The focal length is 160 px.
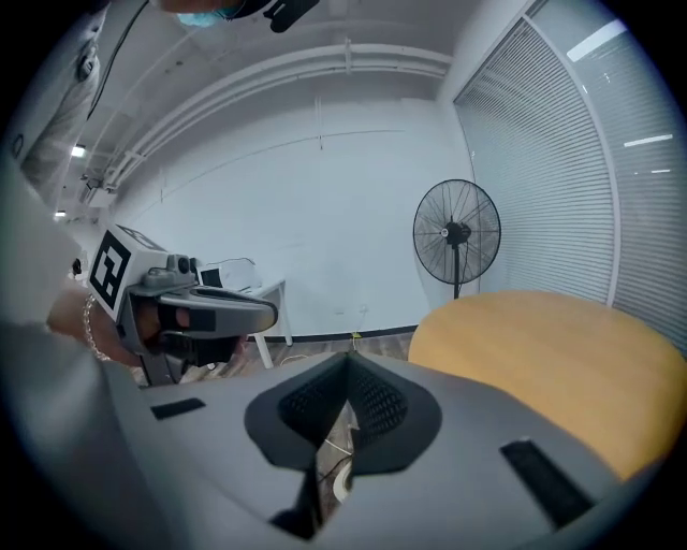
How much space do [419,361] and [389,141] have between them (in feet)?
6.449

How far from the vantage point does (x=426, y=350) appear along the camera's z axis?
0.396 m

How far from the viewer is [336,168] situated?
1.511 metres

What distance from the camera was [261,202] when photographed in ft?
5.252

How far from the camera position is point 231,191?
1.584 m

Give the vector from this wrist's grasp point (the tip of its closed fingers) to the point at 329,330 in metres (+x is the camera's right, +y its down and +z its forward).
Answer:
(-0.181, 0.617, 1.731)

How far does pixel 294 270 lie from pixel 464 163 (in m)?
2.096

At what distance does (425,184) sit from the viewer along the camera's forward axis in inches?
58.66

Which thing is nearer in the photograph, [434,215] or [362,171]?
[434,215]

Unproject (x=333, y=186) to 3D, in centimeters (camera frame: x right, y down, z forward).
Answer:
(-12.0, -88.6, 154.9)

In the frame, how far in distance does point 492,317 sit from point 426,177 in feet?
5.179

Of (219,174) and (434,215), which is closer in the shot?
(434,215)

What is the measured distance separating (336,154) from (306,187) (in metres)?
0.476

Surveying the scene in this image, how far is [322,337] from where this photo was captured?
6.070ft

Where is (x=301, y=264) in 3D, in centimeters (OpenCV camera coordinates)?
(-47.2, -8.8, 171.3)

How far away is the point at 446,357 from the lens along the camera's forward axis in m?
0.354

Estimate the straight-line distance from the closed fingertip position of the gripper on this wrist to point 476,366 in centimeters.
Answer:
40.9

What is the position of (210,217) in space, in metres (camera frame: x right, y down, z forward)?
(-1.683, -0.697, 1.648)

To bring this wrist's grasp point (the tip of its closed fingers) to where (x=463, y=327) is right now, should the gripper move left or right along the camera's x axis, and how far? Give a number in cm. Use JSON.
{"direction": "right", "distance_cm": 40.0}

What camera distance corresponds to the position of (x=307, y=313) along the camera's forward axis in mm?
1809

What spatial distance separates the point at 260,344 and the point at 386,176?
2.036 metres

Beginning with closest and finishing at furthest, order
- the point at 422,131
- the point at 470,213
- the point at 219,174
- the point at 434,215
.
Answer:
the point at 470,213 → the point at 434,215 → the point at 422,131 → the point at 219,174

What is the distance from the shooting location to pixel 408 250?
1.634 metres

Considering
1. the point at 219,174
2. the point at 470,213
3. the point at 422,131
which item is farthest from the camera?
the point at 219,174

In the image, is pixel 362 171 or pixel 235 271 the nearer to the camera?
pixel 235 271

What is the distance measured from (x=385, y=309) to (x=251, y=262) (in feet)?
4.905

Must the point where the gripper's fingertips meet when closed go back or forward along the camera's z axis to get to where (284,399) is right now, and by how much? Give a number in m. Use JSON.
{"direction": "back", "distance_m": 0.051}
